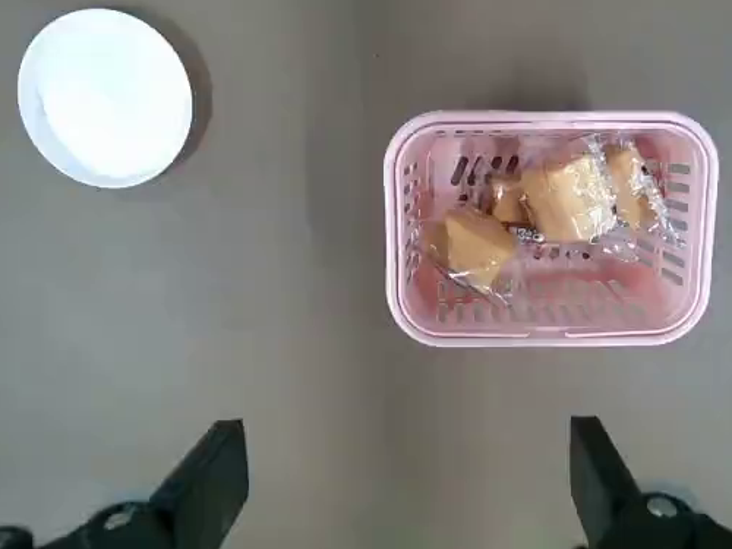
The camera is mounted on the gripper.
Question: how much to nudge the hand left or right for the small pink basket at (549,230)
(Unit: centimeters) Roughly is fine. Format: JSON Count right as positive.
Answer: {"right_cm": 11}

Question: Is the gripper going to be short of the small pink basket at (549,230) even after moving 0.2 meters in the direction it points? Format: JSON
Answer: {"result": true}

